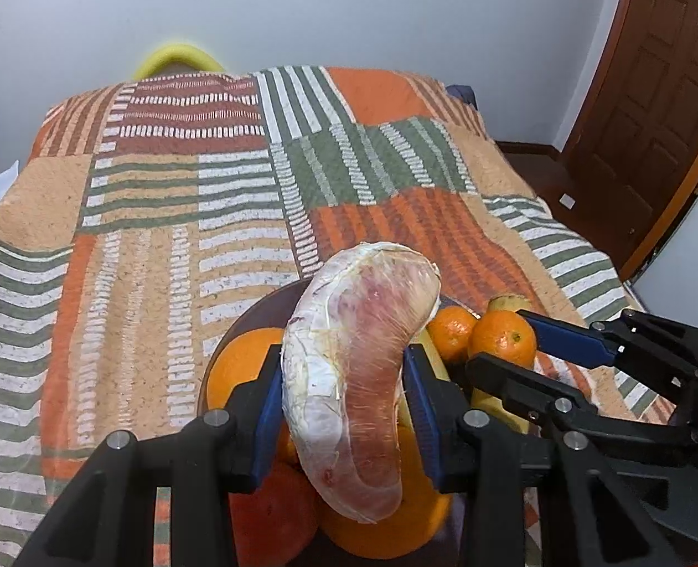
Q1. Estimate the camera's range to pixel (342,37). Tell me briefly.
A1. It's about 990 mm away.

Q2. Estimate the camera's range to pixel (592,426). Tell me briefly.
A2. It's about 85 mm away.

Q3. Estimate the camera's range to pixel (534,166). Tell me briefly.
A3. It's about 1702 mm away.

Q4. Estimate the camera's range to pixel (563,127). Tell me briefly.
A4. It's about 1663 mm away.

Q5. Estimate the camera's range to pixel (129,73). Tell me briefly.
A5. It's about 801 mm away.

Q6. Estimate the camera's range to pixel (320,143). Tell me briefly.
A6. It's about 345 mm away.

